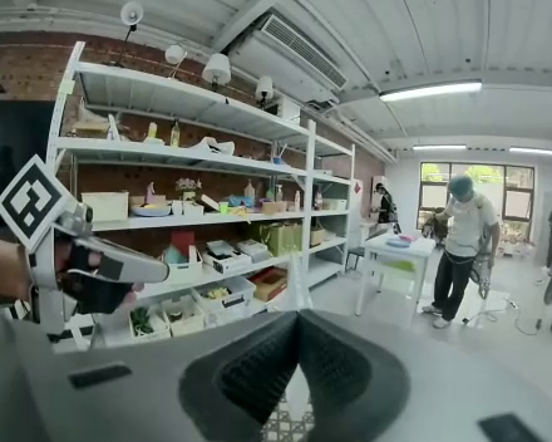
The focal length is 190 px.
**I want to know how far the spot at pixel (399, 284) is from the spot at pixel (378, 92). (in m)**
2.7 metres.

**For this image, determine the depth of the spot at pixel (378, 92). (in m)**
1.9 metres.

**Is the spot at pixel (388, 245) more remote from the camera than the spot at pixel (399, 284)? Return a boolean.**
False

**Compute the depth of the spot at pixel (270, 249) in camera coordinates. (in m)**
1.8 metres.

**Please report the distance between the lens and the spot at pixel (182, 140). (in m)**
1.7 metres.

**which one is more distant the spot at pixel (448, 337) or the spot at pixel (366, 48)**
The spot at pixel (366, 48).

